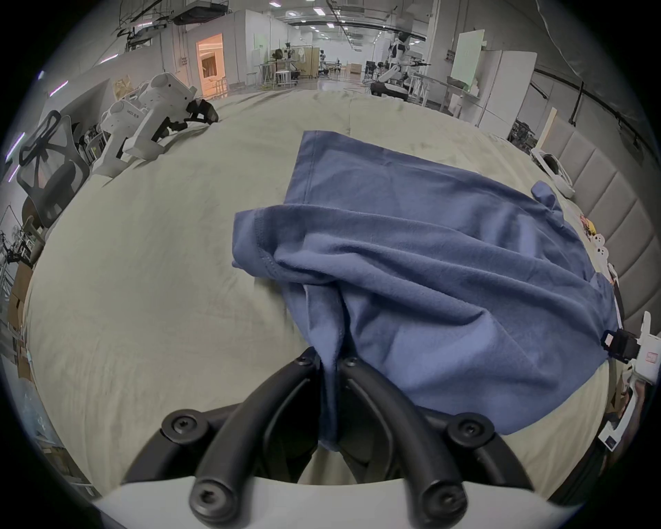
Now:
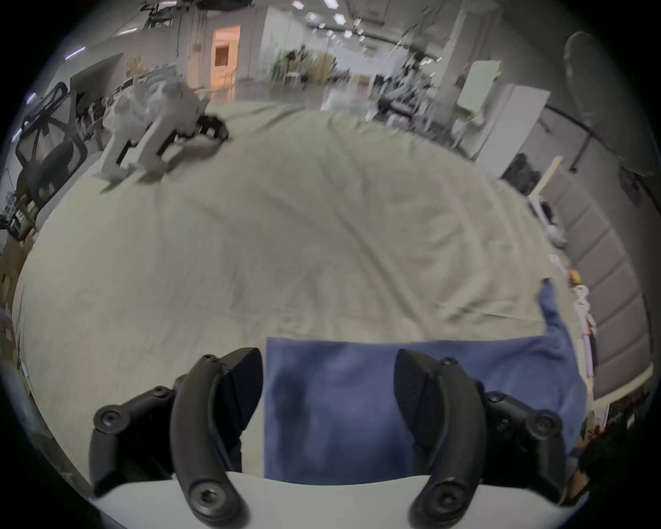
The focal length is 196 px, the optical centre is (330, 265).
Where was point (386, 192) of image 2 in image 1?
[371, 133]
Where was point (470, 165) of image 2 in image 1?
[465, 123]
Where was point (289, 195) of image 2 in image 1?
[272, 141]
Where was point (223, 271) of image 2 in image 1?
[203, 198]
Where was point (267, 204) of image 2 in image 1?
[251, 149]
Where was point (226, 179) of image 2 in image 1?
[215, 143]
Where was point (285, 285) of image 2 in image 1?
[261, 196]
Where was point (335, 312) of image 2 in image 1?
hidden
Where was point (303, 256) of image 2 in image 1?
[282, 175]
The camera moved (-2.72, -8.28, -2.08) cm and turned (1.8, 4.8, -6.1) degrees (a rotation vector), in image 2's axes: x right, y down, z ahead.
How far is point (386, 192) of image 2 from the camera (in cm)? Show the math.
Same point in image 1: (371, 133)
Lens distortion: too large to triangulate
Depth by eye ≈ 31.0 cm
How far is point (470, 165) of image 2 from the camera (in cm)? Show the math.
Same point in image 1: (465, 123)
Lens distortion: too large to triangulate
Depth by eye ≈ 64.2 cm
